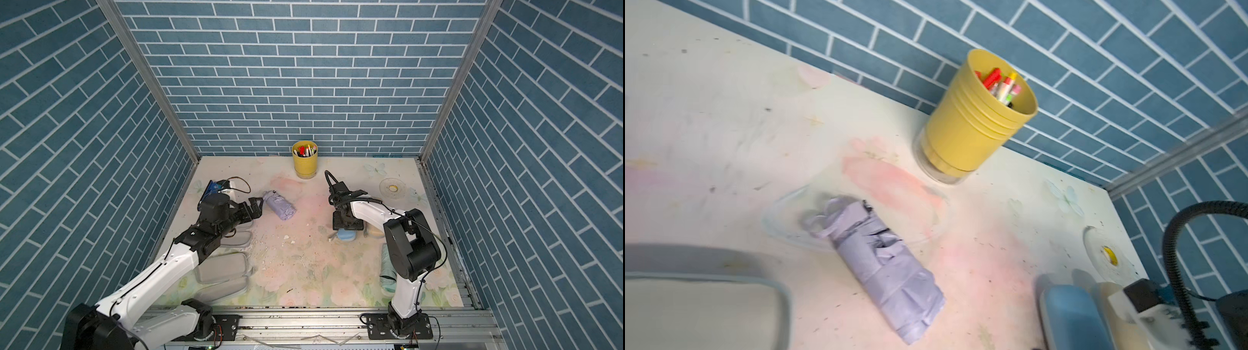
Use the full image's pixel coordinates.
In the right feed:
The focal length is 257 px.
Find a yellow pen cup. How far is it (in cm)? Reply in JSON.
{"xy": [973, 121], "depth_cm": 33.5}
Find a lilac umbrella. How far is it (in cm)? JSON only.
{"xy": [882, 276], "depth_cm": 27.2}
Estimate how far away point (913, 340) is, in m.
0.27
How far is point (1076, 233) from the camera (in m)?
0.55
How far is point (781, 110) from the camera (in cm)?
36.0
